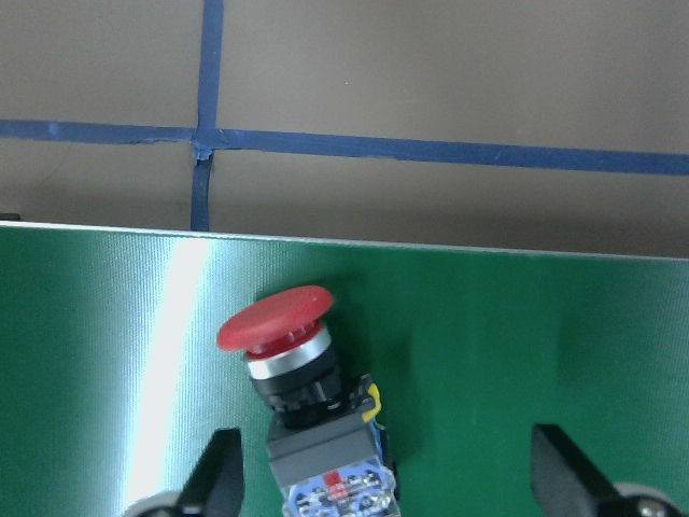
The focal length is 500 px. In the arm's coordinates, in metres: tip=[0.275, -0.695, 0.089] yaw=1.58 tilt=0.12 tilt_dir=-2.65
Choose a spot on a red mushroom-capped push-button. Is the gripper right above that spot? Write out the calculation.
Red mushroom-capped push-button: pixel (281, 322)
Where the gripper would land: (383, 433)
Gap right in the picture ≈ -0.032 m
Gap up in the picture ≈ 0.038 m
Picture right, in the arm's axes = (cos(yaw), sin(yaw)) = (cos(1.58), sin(1.58)) = (-0.009, 1.000)
Picture up, in the arm's axes = (-sin(yaw), cos(yaw)) = (-1.000, -0.009)
Move = gap right × picture right + gap up × picture up = -0.032 × (-0.009, 1.000) + 0.038 × (-1.000, -0.009) = (-0.038, -0.032) m
New position = tip + move = (0.275, -0.695) + (-0.038, -0.032) = (0.237, -0.727) m
Length of the move = √((-0.038)² + (-0.032)²) = 0.050 m
Lined up (within 0.02 m)? 0.050 ≥ 0.02, so no
